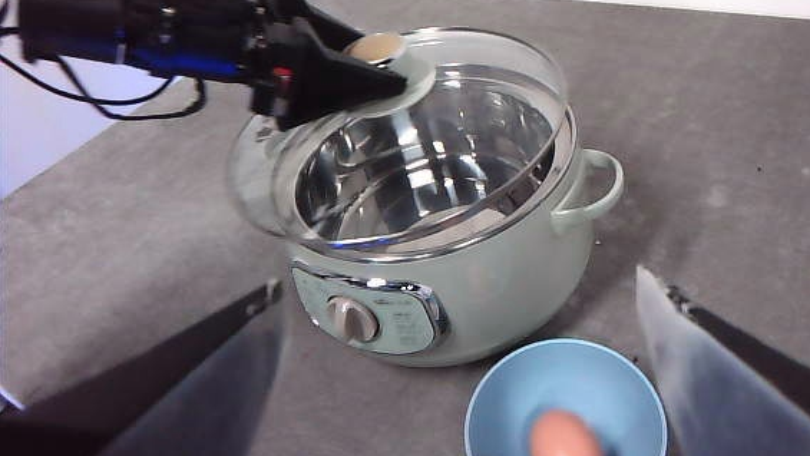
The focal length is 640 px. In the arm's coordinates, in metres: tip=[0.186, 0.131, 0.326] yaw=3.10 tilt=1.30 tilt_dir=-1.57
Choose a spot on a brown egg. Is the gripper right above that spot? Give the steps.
Brown egg: pixel (568, 452)
Where the gripper would land: below the picture
Offset right in the picture ≈ 0.024 m
Offset up in the picture ≈ 0.119 m
Picture right, in the arm's axes = (cos(yaw), sin(yaw)) = (cos(3.10), sin(3.10)) = (-0.999, 0.042)
Picture up, in the arm's axes = (-sin(yaw), cos(yaw)) = (-0.042, -0.999)
Move = offset right × picture right + offset up × picture up = 0.024 × (-0.999, 0.042) + 0.119 × (-0.042, -0.999) = (-0.029, -0.118) m
New position = tip + move = (0.186, 0.131) + (-0.029, -0.118) = (0.157, 0.013) m
Distance to move = √((-0.029)² + (-0.118)²) = 0.122 m
Lined up (within 0.02 m)? 0.122 ≥ 0.02, so no
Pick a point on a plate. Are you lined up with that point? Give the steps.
Plate: pixel (630, 382)
Where the gripper would land: below the picture
Offset right in the picture ≈ 0.068 m
Offset up in the picture ≈ 0.156 m
Picture right, in the arm's axes = (cos(yaw), sin(yaw)) = (cos(3.10), sin(3.10)) = (-0.999, 0.042)
Picture up, in the arm's axes = (-sin(yaw), cos(yaw)) = (-0.042, -0.999)
Move = offset right × picture right + offset up × picture up = 0.068 × (-0.999, 0.042) + 0.156 × (-0.042, -0.999) = (-0.074, -0.153) m
New position = tip + move = (0.186, 0.131) + (-0.074, -0.153) = (0.112, -0.022) m
Distance to move = √((-0.074)² + (-0.153)²) = 0.170 m
Lined up (within 0.02 m)? 0.170 ≥ 0.02, so no
